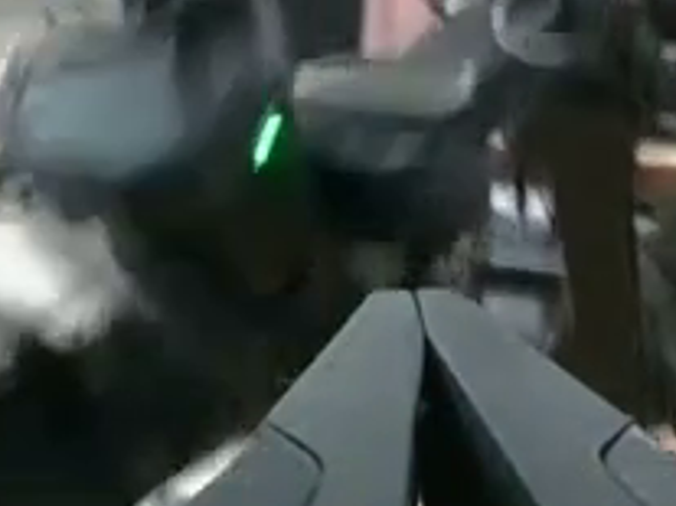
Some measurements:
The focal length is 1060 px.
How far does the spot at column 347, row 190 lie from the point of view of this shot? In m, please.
about 0.29 m
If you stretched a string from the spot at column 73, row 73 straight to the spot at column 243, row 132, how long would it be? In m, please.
about 0.05 m
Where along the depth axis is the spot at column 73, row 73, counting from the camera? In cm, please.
about 26 cm
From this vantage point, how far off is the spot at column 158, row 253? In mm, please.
about 265 mm
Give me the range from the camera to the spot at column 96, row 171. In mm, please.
about 245 mm
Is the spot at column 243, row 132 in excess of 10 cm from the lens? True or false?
true
